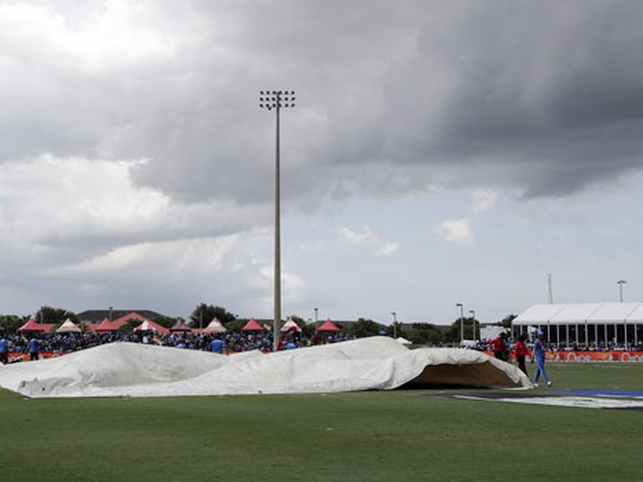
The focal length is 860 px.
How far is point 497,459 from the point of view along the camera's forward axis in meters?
10.3

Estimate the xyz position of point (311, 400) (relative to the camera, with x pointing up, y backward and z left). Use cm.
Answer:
(-393, -2129, 24)

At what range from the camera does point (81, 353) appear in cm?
2816

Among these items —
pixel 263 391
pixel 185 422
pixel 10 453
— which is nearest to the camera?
pixel 10 453

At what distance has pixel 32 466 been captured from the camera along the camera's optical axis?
10.1 m

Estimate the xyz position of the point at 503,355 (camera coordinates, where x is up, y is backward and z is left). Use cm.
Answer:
(-394, -2933, -622)

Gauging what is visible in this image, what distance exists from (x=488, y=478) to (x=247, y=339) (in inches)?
2436

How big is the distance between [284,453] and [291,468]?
53.7 inches

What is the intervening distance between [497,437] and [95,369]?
16.2m

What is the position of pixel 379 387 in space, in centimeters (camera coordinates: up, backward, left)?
(-411, -2408, -162)

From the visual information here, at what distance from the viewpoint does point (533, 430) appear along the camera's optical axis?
1334 cm

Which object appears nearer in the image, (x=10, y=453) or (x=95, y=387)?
(x=10, y=453)

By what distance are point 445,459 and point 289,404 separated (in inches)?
391

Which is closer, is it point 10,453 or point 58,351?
point 10,453

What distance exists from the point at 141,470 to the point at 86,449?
227 cm

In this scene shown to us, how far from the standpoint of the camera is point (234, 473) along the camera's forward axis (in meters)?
9.43

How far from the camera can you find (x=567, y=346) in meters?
69.0

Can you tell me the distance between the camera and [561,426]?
13.9 meters

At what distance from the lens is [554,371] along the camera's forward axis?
37.7 meters

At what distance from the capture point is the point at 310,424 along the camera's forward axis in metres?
14.9

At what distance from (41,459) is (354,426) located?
219 inches

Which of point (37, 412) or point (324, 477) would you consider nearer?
point (324, 477)

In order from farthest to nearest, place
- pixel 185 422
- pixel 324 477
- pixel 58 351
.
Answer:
pixel 58 351 → pixel 185 422 → pixel 324 477
